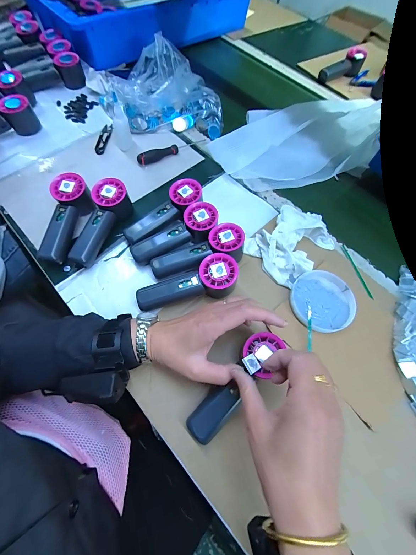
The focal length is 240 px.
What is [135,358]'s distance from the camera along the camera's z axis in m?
0.301

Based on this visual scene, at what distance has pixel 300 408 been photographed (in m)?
0.203

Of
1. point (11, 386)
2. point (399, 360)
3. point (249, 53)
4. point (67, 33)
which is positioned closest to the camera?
point (11, 386)

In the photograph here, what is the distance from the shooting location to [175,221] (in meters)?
0.412

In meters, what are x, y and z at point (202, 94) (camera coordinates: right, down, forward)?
(-0.012, -0.438, 0.581)

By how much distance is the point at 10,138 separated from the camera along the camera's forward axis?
0.520 meters

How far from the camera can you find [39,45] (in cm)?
61.4

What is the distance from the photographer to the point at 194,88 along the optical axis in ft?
1.913

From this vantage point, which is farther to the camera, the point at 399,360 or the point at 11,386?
the point at 399,360

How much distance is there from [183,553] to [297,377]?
1.305 feet

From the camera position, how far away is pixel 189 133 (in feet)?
1.886

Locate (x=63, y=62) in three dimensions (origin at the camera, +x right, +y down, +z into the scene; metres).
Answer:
(-0.349, -0.520, 0.586)

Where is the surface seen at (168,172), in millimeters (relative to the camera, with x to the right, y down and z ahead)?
(-82, -220, 507)

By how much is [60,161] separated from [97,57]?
0.372 metres

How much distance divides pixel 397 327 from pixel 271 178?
360 millimetres

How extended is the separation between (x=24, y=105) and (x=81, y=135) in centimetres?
11.0

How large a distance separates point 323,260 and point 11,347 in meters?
0.480

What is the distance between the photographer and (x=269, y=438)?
20.9cm

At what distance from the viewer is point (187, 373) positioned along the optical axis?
275 millimetres

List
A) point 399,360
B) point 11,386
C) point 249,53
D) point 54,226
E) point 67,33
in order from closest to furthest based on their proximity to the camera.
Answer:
1. point 11,386
2. point 399,360
3. point 54,226
4. point 67,33
5. point 249,53

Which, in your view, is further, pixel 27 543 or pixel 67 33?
pixel 67 33

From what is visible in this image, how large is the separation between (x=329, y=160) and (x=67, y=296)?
610 millimetres

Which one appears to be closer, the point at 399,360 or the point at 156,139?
the point at 399,360
